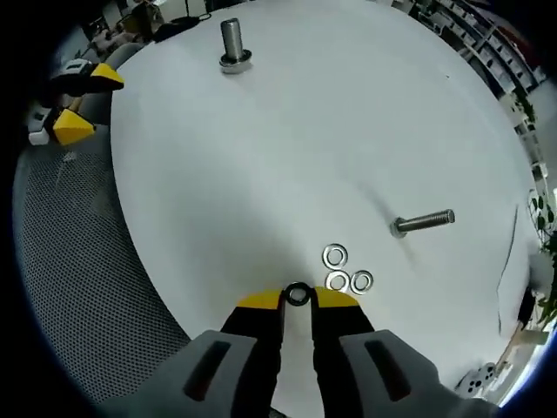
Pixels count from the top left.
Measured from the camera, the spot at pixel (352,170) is 0.15 m away.
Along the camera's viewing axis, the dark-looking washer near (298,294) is 0.12 m out.
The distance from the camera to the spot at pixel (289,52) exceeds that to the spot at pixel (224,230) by 0.04 m.
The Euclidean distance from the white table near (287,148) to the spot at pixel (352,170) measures 0.06 m.
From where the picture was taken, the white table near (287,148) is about 0.15 m away.
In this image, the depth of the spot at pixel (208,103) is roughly 0.15 m.
